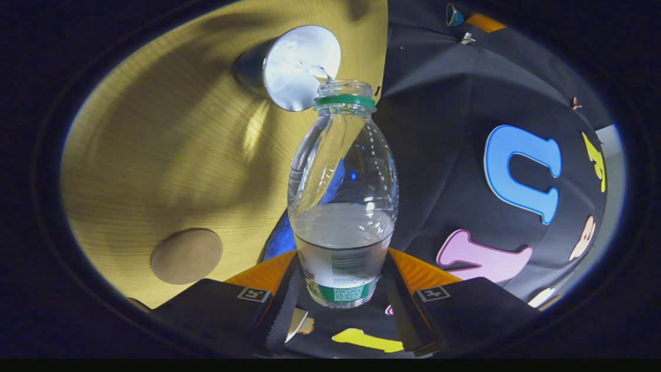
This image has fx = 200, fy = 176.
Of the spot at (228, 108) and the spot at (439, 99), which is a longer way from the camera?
the spot at (439, 99)
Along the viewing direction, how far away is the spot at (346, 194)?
roughly 91 mm
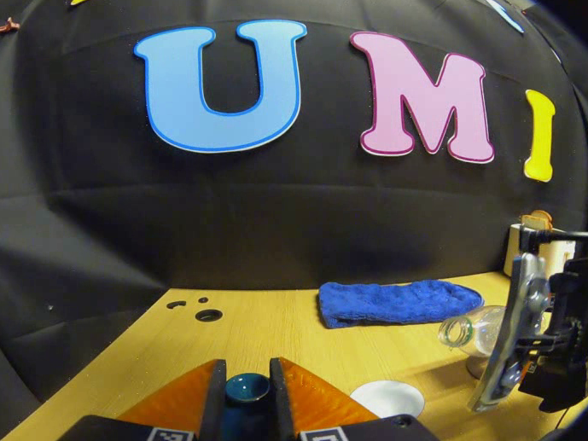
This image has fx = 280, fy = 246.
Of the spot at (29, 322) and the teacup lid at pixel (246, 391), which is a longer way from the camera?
the spot at (29, 322)
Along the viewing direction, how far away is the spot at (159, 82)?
roughly 419 mm
